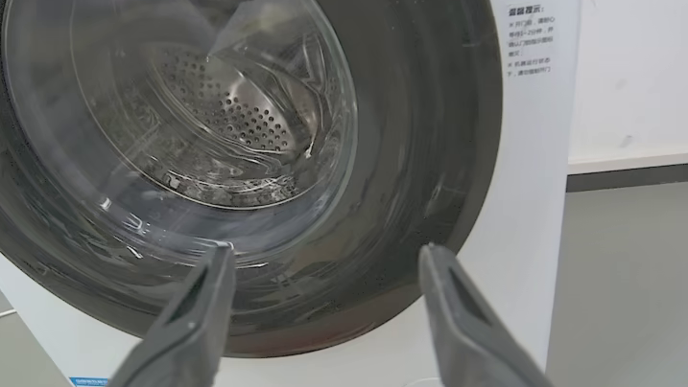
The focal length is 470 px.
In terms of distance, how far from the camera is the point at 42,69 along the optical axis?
414 mm

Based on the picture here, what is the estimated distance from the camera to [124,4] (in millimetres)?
394

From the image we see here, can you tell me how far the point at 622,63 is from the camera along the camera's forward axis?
36.58 inches

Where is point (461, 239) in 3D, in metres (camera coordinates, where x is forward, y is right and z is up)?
(0.373, 0.090, -0.036)

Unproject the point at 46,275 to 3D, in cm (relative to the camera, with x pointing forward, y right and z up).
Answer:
(46.6, -30.8, -8.4)

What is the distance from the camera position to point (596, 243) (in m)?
0.900

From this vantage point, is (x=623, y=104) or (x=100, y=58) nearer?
(x=100, y=58)

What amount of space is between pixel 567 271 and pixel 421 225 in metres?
0.576

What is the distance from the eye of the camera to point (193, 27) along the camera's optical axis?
1.322 ft

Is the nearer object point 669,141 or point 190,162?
point 190,162

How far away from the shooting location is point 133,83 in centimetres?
43.9

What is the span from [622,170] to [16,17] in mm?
1072

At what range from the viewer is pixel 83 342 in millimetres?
573

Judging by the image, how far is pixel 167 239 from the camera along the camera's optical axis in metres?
0.472

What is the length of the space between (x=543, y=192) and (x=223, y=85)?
0.291 metres

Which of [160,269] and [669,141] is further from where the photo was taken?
[669,141]

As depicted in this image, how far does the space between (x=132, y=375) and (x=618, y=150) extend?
1.122m

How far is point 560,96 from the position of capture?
0.362 m

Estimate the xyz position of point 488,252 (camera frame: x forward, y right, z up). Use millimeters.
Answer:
(438, 131, -54)

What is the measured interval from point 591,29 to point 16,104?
0.902 metres

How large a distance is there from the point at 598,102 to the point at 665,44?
0.464ft
